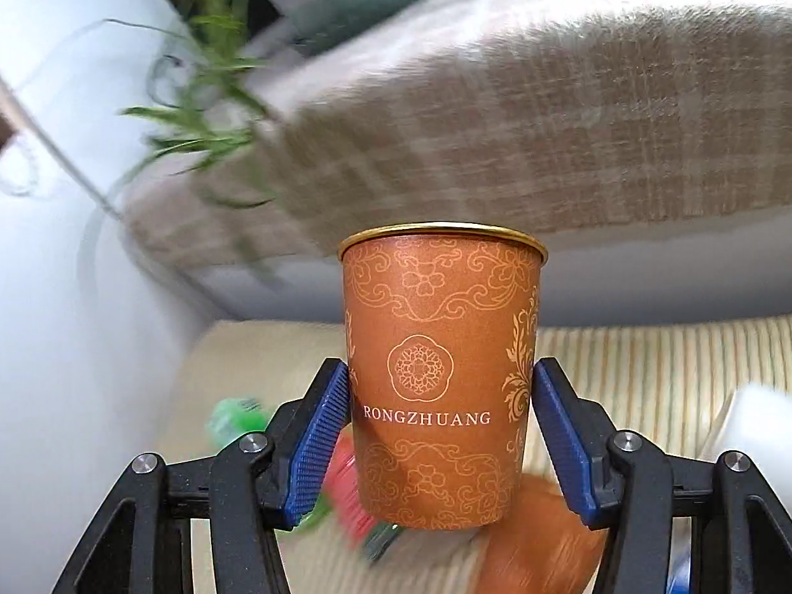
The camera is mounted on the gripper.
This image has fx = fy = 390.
### Tell me how far it is between the orange paper cup near 443,297 and the striped cloth near 665,371. I need it in inches. No need to be exact. Answer in a sentence.
The actual distance between the orange paper cup near 443,297 and the striped cloth near 665,371 is close to 8in.

### Could a parallel gripper set to 3in close around the orange paper cup near 443,297?
Yep

### which one closer to camera, the striped cloth near 665,371 or the orange paper cup near 443,297? Answer in a sentence.
Between the striped cloth near 665,371 and the orange paper cup near 443,297, the one that comes first in depth is the orange paper cup.

